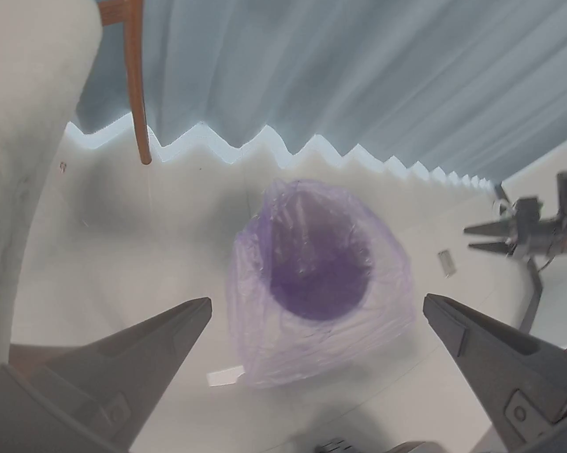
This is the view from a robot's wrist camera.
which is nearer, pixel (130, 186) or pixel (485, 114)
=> pixel (130, 186)
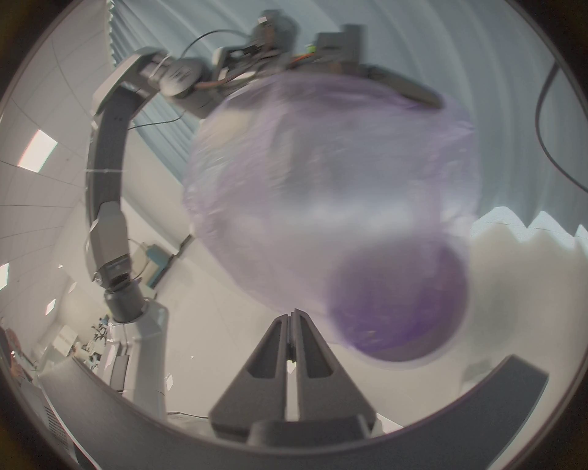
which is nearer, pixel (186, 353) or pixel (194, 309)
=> pixel (186, 353)
